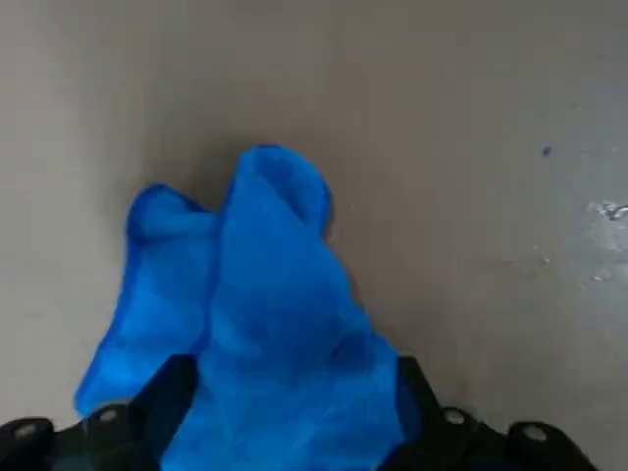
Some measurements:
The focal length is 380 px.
> Next, the distance between the surface at 381,266 and the rag located at 266,324.
Approximately 5.4 centimeters
> Compared with the surface at 431,374, is the rag located at 266,324 farther from the camera?
No
> Tell me the distance between the camera and the surface at 532,342.
Approximately 17.9 centimeters
> How far off is the surface at 293,351 from whoever took this picture?
Approximately 14.8 centimeters
> Is the separation between the surface at 441,177 and the camera under 6 centimeters?
No
> Please tell me the depth of the surface at 132,187 as seen from the camera.
Approximately 14.9 centimeters
> Which one's nearer, the surface at 155,421 or the surface at 381,266?
The surface at 155,421
